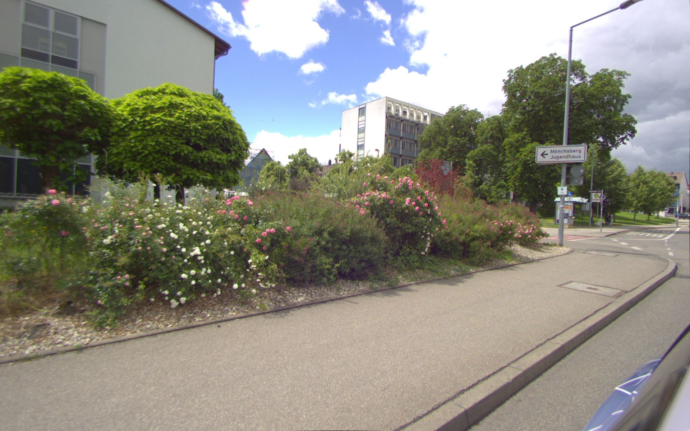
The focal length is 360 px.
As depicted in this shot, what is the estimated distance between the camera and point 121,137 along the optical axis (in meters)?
8.47

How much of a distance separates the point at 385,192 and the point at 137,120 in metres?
6.03

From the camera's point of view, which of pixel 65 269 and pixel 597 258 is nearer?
pixel 65 269

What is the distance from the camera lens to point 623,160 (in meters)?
52.3

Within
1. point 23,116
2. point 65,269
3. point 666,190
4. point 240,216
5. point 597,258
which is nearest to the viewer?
point 65,269

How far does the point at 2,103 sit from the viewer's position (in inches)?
292

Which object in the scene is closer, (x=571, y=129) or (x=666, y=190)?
(x=571, y=129)

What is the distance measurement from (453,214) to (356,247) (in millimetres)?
4189

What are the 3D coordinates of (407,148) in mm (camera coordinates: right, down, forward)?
(11941, -10649, 63264)

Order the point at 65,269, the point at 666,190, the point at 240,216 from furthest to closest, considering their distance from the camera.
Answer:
the point at 666,190
the point at 240,216
the point at 65,269

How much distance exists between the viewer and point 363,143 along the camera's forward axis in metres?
64.4

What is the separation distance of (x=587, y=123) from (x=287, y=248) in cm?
4083

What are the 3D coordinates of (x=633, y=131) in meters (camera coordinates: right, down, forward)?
(30.36, -7.99, 36.92)

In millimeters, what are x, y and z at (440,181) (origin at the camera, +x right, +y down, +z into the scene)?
(3796, -1084, 13485)

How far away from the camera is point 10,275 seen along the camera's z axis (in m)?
3.76

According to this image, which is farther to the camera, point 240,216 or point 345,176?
point 345,176

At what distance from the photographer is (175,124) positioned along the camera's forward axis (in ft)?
27.8

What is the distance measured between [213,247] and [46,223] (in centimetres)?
179

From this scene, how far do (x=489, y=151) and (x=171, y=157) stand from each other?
136 feet

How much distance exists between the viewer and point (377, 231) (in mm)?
6127

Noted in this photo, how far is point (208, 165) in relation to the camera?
914 cm

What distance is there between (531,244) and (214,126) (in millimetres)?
10315

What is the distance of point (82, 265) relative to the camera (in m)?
3.83
